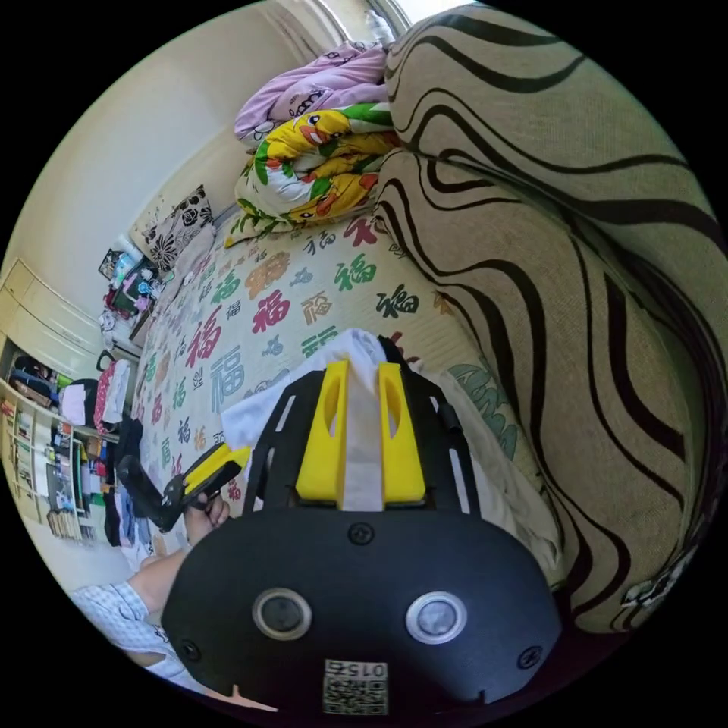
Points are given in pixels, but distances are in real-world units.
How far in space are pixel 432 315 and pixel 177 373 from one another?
2.471 feet

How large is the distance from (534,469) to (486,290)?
23.2cm

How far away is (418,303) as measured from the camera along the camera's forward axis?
1.141 feet

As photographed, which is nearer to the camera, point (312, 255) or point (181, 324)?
point (312, 255)

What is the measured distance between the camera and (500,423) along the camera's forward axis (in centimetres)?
24.4

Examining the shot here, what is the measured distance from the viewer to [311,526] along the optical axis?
45 mm

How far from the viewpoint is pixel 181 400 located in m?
0.472

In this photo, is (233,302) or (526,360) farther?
(233,302)

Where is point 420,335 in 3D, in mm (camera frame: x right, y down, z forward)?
(84, -52, 327)

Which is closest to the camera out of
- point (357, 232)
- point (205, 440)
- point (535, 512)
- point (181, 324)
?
point (535, 512)

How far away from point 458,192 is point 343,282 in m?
0.284

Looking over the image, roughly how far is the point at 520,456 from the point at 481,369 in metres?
0.132

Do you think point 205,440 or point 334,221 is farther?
point 334,221

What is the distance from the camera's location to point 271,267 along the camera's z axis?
0.543 metres

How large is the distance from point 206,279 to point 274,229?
386 millimetres

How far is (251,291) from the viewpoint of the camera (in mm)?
528

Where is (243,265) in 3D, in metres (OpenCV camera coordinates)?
(-0.430, -0.360, 0.619)

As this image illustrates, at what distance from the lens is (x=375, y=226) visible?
1.514ft

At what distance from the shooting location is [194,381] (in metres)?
0.473

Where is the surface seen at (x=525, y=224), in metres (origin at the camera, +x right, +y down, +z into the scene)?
(0.141, -0.128, 0.131)

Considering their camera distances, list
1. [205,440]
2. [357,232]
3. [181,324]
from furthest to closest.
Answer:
[181,324], [357,232], [205,440]

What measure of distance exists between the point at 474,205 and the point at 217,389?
1.897ft

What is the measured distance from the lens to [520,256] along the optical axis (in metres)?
0.150
